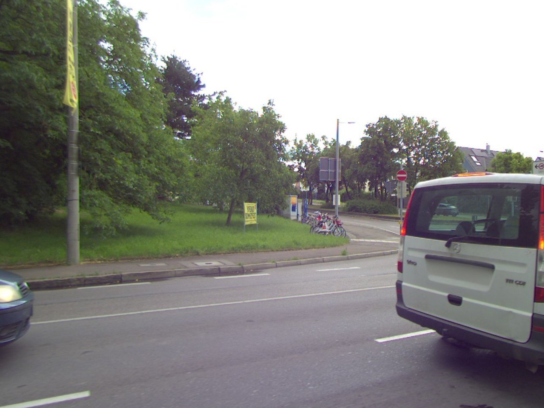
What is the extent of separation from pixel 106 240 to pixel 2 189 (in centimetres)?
573

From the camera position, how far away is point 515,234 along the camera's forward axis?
3204mm

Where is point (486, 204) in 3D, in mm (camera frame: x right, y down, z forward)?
(1905, 5, 3542)

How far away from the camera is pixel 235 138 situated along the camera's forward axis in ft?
76.3

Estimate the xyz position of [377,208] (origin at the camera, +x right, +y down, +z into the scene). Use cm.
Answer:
(1255, 50, 4848)

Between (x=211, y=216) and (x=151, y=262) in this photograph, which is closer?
(x=151, y=262)

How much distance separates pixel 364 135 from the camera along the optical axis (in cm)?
4892

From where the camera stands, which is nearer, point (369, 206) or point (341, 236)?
point (341, 236)

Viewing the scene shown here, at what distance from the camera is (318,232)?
1996cm

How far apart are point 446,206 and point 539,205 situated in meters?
0.80

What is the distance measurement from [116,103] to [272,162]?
13.0 metres

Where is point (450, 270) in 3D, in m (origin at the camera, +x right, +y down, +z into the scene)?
(1.65, 0.59, 3.71)

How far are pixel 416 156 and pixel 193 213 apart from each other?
30460 mm

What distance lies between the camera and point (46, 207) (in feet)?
65.4

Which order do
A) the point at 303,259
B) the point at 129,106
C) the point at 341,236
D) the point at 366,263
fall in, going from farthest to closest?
1. the point at 341,236
2. the point at 129,106
3. the point at 303,259
4. the point at 366,263

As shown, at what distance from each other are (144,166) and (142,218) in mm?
8974

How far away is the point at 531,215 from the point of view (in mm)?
3133

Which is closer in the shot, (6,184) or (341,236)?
(6,184)

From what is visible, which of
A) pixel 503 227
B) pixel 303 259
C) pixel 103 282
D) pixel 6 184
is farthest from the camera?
pixel 6 184

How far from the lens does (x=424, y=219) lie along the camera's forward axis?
402cm

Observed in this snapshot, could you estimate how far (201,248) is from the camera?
1397 cm

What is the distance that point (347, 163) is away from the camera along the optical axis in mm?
56156

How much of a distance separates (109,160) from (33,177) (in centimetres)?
490
